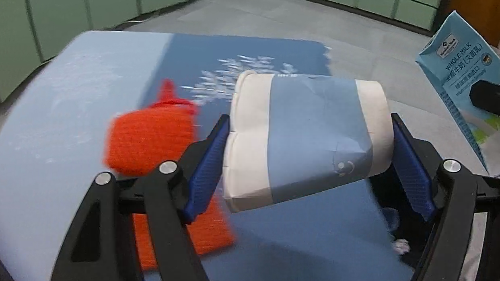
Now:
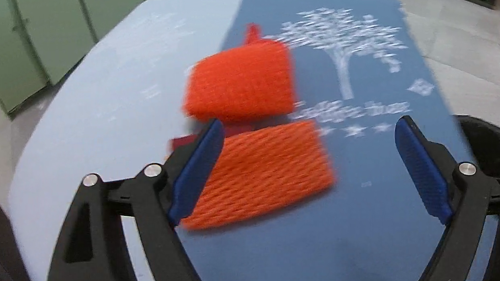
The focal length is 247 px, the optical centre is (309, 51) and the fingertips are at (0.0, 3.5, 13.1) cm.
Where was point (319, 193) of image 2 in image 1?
[222, 249]
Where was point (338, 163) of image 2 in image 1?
[238, 224]
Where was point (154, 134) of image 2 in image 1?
[82, 180]
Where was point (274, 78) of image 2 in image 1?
[177, 144]
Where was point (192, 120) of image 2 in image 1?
[113, 172]
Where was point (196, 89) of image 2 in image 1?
[113, 145]
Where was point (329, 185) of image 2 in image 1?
[231, 242]
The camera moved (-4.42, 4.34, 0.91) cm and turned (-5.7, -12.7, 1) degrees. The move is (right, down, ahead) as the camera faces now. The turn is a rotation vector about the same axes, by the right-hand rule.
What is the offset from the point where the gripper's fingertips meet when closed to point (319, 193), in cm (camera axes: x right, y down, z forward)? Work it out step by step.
Same point in image 1: (222, 249)
Lens distortion: too large to triangulate
Estimated depth: about 17.9 cm
Right of the camera: about 0.9 cm
Down from the camera: about 11.7 cm
From the fingertips = (right, down, depth) - fingertips = (0.9, 11.7, 17.9) - (0.0, 3.5, 13.1) = (0.9, 8.2, 4.8) cm
Between the fingers? no
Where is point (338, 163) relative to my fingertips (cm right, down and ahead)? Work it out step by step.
Same point in image 1: (238, 224)
Lens distortion: too large to triangulate
Estimated depth: about 20.4 cm
Right of the camera: about 2.6 cm
Down from the camera: about 10.1 cm
From the fingertips = (right, down, depth) - fingertips = (2.6, 10.1, 20.4) - (0.0, 3.5, 13.1) = (2.6, 6.6, 7.3) cm
Between the fingers? no
